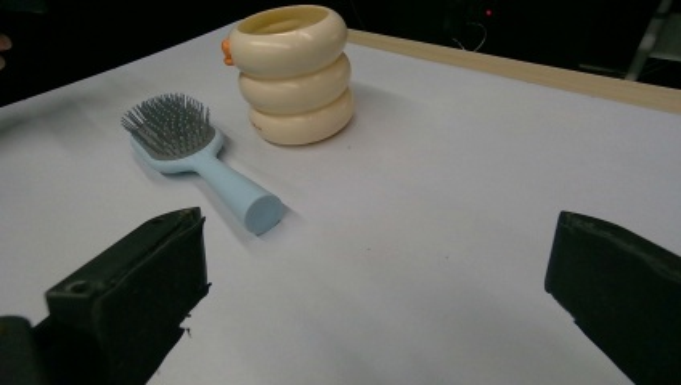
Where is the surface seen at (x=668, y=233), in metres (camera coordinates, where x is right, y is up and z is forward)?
(0.194, -0.024, 0.204)

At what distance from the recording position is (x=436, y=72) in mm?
398

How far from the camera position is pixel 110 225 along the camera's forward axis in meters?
0.276

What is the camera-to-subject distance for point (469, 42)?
1.509 m

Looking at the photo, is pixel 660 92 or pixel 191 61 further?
pixel 191 61

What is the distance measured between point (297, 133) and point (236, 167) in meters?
0.063

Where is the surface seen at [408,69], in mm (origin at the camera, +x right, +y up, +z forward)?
(81, 145, 412)

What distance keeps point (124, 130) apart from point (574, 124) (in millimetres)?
453

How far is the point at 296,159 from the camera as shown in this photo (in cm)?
30.8

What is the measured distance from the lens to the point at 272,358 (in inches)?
7.17

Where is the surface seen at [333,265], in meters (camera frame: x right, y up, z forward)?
(-0.004, -0.046, 0.221)

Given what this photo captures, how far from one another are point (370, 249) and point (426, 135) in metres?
0.135

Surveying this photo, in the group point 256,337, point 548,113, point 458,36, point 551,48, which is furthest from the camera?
point 458,36

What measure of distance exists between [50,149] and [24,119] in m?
0.124

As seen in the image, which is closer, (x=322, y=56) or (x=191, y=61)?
(x=322, y=56)

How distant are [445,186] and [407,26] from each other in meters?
1.295

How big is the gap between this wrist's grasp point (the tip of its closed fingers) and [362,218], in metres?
0.135

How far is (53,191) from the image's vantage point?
1.052ft

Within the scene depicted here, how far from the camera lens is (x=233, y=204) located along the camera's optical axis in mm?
242

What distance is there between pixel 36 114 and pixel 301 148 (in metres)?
0.394

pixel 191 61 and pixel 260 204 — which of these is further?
pixel 191 61

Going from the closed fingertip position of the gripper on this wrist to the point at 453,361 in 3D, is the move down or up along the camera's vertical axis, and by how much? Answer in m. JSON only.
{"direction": "down", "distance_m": 0.076}

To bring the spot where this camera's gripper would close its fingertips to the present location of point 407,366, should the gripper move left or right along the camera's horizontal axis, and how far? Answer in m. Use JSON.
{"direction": "right", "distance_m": 0.024}

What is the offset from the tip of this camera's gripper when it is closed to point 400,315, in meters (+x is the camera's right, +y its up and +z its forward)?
(0.024, -0.061, 0.078)

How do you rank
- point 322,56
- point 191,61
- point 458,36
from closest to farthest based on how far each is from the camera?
1. point 322,56
2. point 191,61
3. point 458,36

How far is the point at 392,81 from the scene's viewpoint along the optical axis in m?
0.396

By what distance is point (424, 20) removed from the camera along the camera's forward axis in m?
1.314
